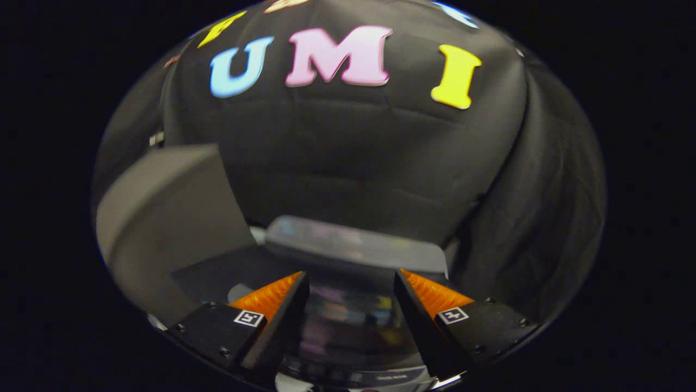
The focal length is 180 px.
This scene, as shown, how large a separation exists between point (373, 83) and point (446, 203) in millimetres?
536

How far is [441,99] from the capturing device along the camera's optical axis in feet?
1.247

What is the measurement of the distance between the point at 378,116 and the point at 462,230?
611 mm

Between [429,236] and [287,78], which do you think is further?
[429,236]

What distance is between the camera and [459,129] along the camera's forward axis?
0.433 meters

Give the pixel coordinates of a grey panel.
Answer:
(163, 212)

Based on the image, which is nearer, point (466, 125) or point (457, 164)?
point (466, 125)

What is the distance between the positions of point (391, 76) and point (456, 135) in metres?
0.280

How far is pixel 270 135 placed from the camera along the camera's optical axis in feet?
1.670

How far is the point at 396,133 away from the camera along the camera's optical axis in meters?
0.474

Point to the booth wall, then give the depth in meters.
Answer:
(353,163), 0.554 meters

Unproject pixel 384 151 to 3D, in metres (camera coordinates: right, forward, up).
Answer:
(0.096, 0.518, 0.181)

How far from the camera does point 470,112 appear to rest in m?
0.388

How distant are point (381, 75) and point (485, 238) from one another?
2.383 feet

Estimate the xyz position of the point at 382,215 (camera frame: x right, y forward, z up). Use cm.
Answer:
(11.5, 67.9, -5.5)

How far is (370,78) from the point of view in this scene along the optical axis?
36.8 centimetres

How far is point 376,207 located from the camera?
2.149 feet

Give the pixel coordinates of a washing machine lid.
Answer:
(353,245)

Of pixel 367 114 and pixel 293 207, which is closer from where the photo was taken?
pixel 367 114

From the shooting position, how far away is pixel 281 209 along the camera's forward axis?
0.706m
